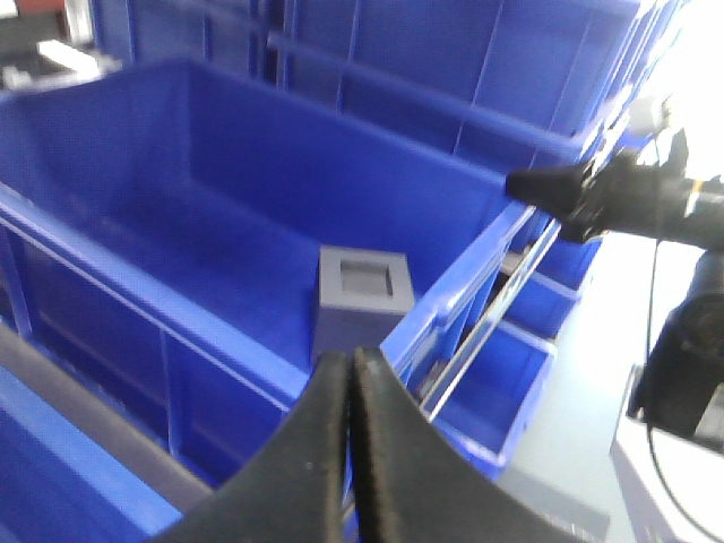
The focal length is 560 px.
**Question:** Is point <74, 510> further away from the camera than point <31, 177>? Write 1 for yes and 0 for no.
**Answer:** 0

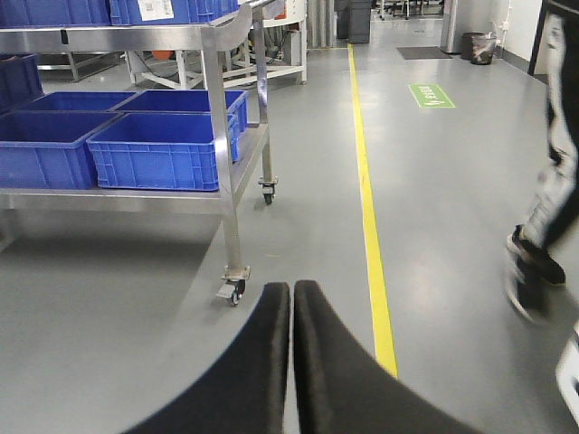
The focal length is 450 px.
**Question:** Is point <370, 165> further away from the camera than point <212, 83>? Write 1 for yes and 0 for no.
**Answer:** 1

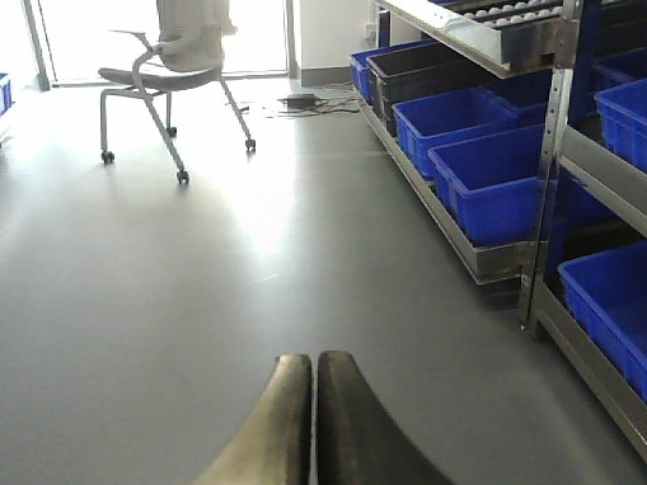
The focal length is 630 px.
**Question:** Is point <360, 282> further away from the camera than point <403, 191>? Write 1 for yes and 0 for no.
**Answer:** 0

